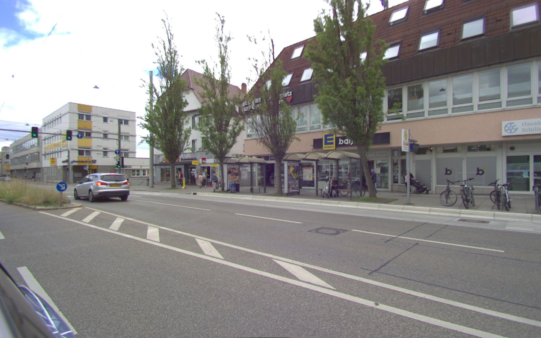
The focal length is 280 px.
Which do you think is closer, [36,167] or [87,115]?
[87,115]

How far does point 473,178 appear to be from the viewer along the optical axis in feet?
55.2

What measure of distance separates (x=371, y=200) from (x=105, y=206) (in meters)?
12.9

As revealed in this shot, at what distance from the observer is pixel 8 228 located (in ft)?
25.3

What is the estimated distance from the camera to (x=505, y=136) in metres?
14.9

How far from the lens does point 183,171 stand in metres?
37.0

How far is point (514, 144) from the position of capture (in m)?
15.6

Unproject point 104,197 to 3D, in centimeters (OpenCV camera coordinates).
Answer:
(-788, 142, 1374)

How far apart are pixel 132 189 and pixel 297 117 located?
1464cm

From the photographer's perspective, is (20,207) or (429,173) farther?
(429,173)

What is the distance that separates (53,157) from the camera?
201ft

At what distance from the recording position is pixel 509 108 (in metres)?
15.0

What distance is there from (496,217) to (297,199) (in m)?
8.90

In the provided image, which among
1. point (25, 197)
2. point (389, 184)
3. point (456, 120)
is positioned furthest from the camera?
point (389, 184)

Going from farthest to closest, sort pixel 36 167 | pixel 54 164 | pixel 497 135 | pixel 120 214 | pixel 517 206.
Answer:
pixel 36 167 > pixel 54 164 > pixel 497 135 > pixel 517 206 > pixel 120 214

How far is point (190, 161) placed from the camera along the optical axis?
3632 centimetres

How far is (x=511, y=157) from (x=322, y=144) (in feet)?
37.1

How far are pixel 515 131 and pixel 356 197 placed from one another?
338 inches

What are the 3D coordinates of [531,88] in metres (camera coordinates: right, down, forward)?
(13.67, -4.00, 14.46)

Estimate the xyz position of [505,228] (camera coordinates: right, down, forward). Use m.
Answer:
(6.40, 1.56, 7.50)

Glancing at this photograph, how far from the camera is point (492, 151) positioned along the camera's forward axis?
16227 mm

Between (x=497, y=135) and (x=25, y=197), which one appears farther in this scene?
(x=497, y=135)

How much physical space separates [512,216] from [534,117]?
8.07 m
